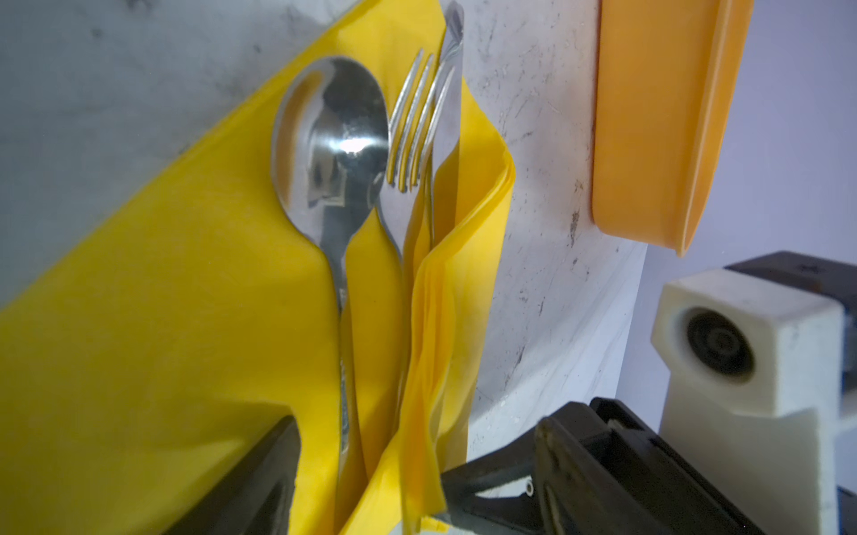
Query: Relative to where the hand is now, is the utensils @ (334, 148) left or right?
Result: Left
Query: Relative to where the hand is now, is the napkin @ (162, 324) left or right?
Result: Left
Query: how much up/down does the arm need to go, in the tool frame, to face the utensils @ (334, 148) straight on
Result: Up: 3.1 in
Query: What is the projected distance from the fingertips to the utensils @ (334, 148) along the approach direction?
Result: Around 0.8 in
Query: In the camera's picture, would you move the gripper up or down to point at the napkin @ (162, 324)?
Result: Up
